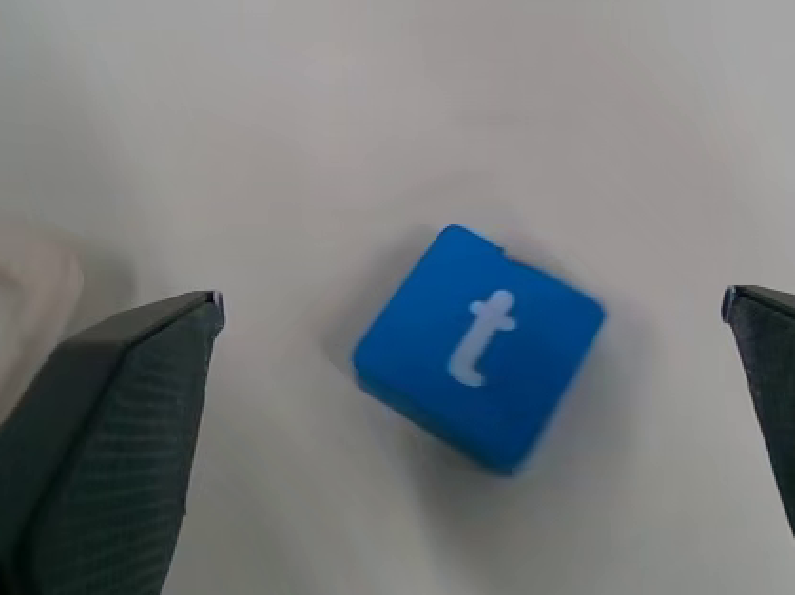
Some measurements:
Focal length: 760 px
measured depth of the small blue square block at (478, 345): 12.4 centimeters
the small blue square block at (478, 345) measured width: 3.2 centimeters
